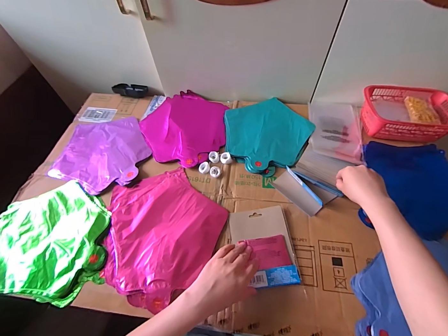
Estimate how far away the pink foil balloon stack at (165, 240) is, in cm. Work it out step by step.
Edges: (158, 174), (158, 312)
Physical span ≈ 28.8 cm
Span in the image = 312 - 174 = 138 px
Focal length ≈ 230 px
Distance = focal length · physical span / span in the image = 230 · 28.8 / 138 = 48.0 cm
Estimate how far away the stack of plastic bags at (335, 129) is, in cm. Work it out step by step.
Edges: (335, 102), (335, 158)
Physical span ≈ 14.9 cm
Span in the image = 158 - 102 = 56 px
Distance = focal length · physical span / span in the image = 230 · 14.9 / 56 = 61.2 cm
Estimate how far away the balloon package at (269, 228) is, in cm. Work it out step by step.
Edges: (254, 210), (272, 286)
Physical span ≈ 15.9 cm
Span in the image = √((272 - 254)² + (286 - 210)²) = 78 px
Distance = focal length · physical span / span in the image = 230 · 15.9 / 78 = 46.9 cm
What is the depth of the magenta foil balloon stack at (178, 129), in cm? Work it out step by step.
Edges: (140, 128), (225, 128)
Physical span ≈ 23.8 cm
Span in the image = 225 - 140 = 85 px
Distance = focal length · physical span / span in the image = 230 · 23.8 / 85 = 64.4 cm
